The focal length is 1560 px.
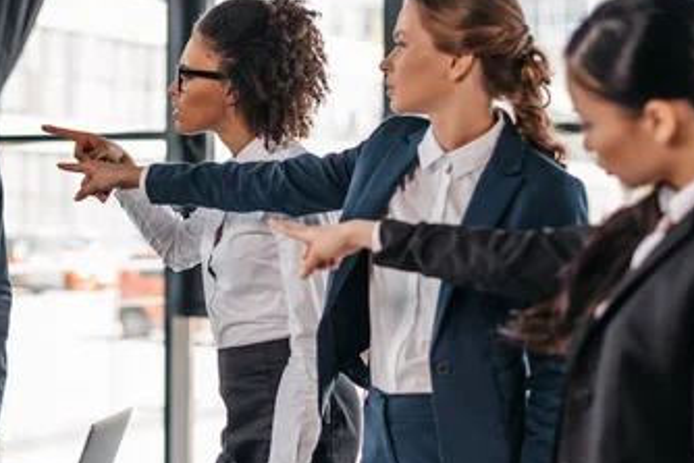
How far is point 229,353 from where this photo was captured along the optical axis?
2.83m

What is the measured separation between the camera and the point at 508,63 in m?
2.29

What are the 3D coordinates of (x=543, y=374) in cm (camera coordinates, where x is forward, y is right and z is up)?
(217, 27, -20)

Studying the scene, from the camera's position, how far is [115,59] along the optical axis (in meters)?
6.15

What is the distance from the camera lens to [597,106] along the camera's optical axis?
1.58 meters

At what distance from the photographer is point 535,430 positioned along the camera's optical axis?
7.06 feet

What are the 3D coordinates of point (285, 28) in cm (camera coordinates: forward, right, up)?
(285, -11, 37)

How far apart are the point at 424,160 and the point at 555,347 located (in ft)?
2.09

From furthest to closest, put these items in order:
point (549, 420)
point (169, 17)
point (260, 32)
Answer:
point (169, 17) → point (260, 32) → point (549, 420)

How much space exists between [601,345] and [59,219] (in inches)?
194

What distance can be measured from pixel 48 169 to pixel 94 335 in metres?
0.72

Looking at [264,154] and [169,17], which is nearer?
[264,154]

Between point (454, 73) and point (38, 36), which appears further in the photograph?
point (38, 36)

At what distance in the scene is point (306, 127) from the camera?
2.94 m

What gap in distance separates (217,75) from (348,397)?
0.63 meters

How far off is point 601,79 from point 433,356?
0.70 metres

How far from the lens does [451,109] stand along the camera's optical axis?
2283 mm

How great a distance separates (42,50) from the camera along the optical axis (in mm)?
6318

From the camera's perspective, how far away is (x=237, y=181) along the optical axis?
262cm

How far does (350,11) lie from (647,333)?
14.0 feet

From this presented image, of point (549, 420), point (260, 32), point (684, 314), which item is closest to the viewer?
point (684, 314)

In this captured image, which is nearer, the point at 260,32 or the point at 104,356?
the point at 260,32

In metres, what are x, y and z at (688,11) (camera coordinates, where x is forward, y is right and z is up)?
(1.55, 0.33, 0.21)
